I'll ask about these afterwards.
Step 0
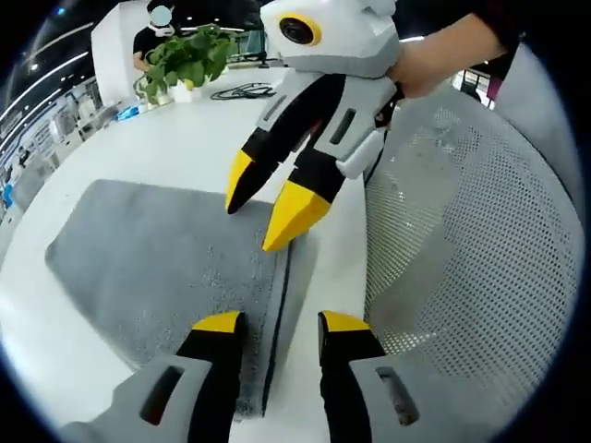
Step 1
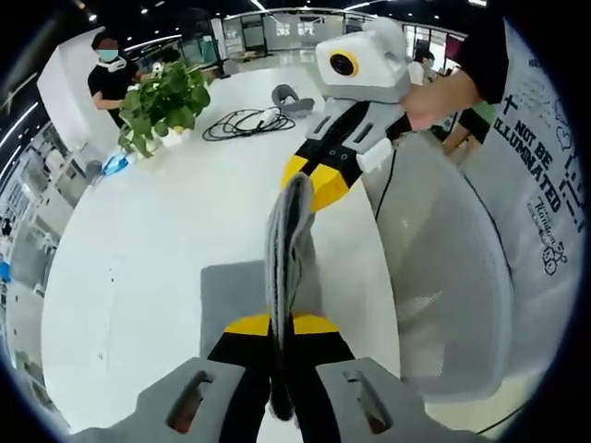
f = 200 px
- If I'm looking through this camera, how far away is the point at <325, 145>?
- 6.4 in
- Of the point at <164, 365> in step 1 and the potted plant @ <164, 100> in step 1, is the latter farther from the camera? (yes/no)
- Yes
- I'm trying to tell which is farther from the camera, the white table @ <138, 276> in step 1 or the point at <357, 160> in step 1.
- The white table @ <138, 276> in step 1
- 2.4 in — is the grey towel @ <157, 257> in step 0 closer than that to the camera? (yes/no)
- No
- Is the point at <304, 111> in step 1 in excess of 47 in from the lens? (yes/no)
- No
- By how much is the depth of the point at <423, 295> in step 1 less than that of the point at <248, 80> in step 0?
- 18.8 in
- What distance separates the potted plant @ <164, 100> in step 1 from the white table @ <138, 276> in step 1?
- 19.6 in
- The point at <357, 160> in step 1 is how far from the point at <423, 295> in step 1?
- 11.1 in
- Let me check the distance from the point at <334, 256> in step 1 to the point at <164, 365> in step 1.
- 14.4 in
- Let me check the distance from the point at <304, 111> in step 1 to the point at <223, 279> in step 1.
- 22.8 in
